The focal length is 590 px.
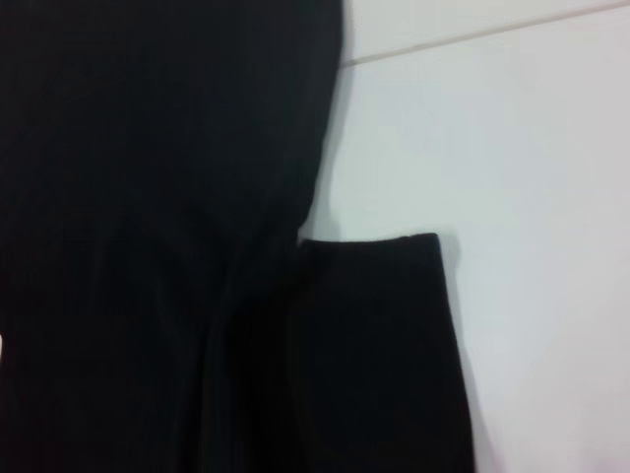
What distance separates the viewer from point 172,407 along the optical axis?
10.19 inches

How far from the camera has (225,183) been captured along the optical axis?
11.88 inches

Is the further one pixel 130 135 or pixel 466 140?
pixel 130 135

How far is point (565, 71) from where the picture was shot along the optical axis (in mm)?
277

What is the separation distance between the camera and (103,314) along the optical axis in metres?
0.29

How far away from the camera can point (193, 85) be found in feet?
1.11

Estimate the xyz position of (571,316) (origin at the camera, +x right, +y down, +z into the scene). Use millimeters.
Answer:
(96, 30, 230)

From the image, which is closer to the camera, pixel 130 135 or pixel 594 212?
pixel 594 212

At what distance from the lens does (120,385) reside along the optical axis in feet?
0.89

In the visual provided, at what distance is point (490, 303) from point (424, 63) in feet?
0.42

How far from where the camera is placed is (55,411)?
27.5 centimetres

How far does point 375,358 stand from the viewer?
0.800ft

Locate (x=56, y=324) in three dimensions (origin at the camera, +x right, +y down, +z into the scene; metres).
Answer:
(-0.129, 0.042, 0.294)

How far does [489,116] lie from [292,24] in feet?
0.41

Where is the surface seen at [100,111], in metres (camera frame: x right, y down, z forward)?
(-0.128, -0.073, 0.349)

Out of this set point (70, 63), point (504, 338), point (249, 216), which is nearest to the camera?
point (504, 338)

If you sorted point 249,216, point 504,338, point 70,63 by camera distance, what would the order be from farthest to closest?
point 70,63 > point 249,216 > point 504,338

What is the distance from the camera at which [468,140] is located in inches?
10.85

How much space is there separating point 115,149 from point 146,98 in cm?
3.5

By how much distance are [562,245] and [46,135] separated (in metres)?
0.29

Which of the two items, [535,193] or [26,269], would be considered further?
[26,269]

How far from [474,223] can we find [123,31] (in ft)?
0.83

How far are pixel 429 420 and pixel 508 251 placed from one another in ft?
0.25
